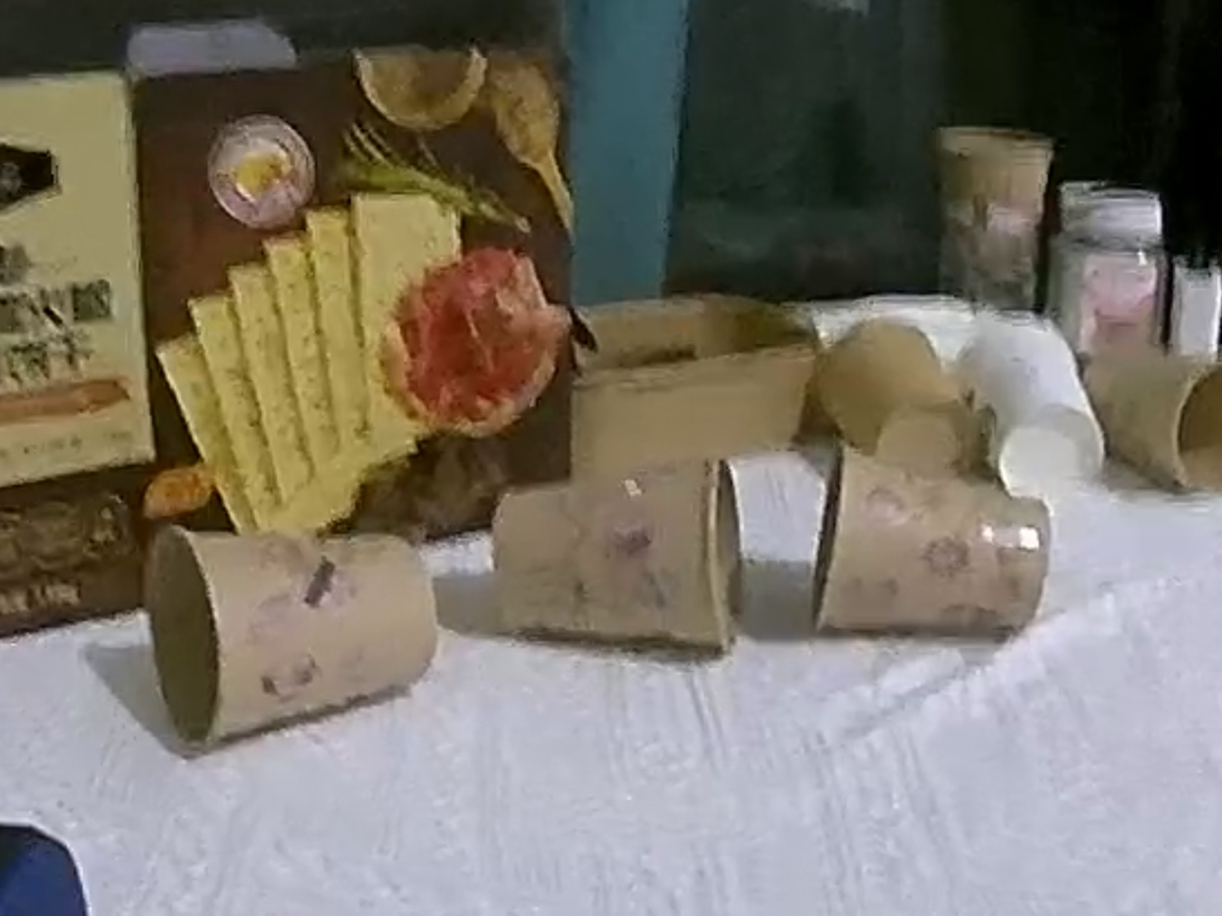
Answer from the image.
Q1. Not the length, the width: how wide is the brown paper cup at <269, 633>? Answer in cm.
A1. 6.0 cm

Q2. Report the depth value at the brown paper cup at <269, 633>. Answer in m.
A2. 0.424 m

